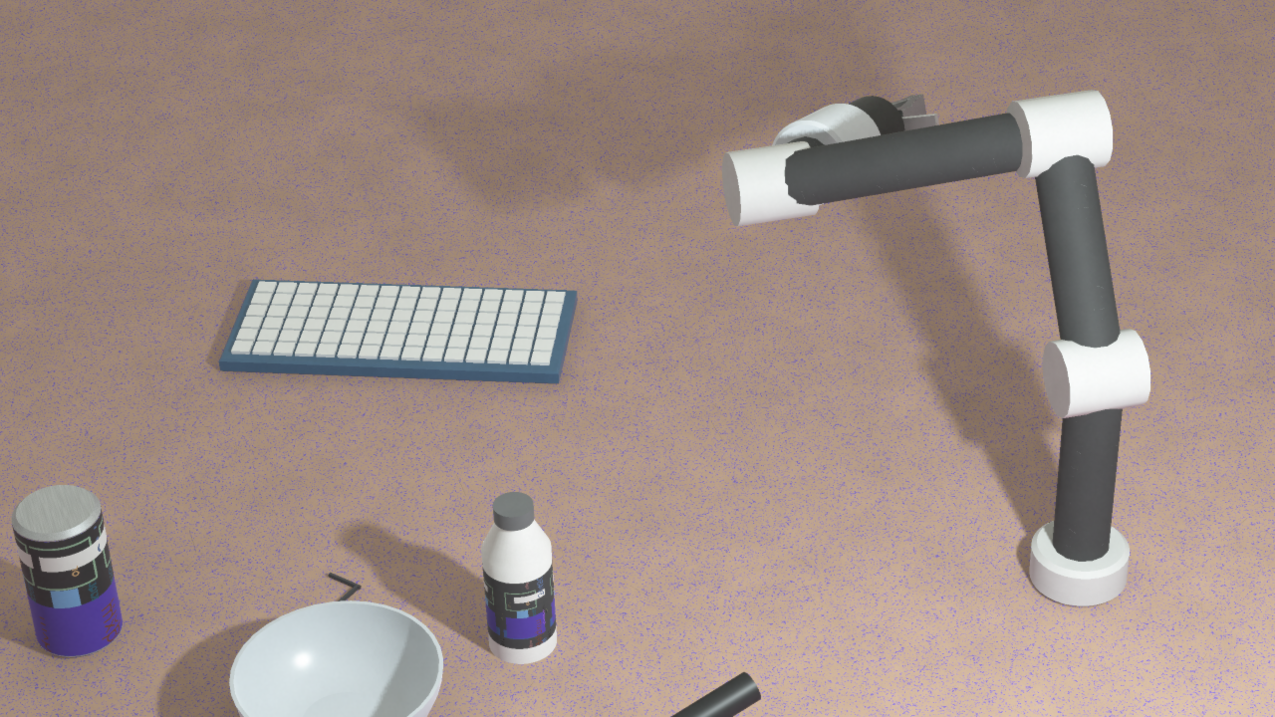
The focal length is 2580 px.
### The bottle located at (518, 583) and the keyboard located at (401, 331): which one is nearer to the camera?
bottle

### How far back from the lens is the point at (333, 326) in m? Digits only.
2.30

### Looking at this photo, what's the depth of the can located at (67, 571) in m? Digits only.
1.92

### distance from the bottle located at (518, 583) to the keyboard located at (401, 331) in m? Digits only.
0.45

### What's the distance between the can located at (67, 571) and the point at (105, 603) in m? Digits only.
0.05

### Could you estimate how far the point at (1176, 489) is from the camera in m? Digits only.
2.10

